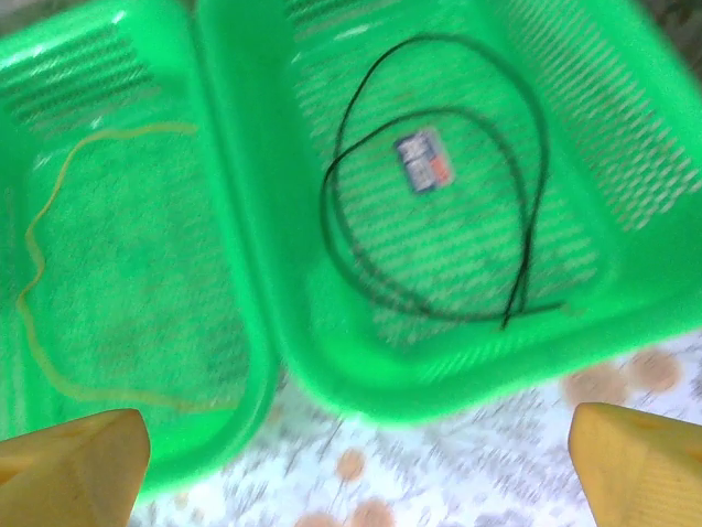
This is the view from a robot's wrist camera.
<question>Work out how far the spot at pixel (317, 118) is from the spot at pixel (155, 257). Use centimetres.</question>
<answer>18.8 centimetres</answer>
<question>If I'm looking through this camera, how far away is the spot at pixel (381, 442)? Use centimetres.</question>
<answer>30.4 centimetres</answer>
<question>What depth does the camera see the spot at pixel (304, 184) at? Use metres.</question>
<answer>0.348 metres</answer>
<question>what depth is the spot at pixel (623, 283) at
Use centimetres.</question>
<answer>28.8 centimetres</answer>
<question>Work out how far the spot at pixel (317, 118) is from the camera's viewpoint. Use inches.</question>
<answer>15.2 inches</answer>
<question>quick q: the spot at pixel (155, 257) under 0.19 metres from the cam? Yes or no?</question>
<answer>no</answer>
